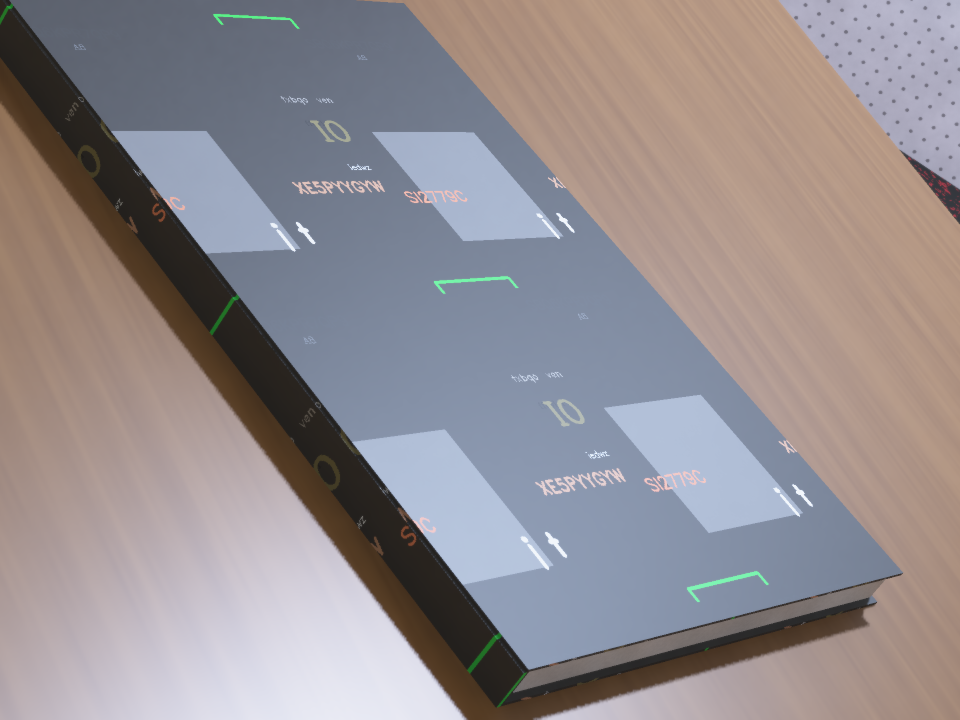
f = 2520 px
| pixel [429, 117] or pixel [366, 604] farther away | Pixel [429, 117] |
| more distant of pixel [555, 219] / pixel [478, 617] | Pixel [555, 219] |
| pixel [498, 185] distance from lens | 72.9 cm |
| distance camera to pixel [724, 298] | 78.4 cm |
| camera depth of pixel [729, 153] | 87.1 cm |
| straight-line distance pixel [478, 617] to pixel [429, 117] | 21.3 cm |
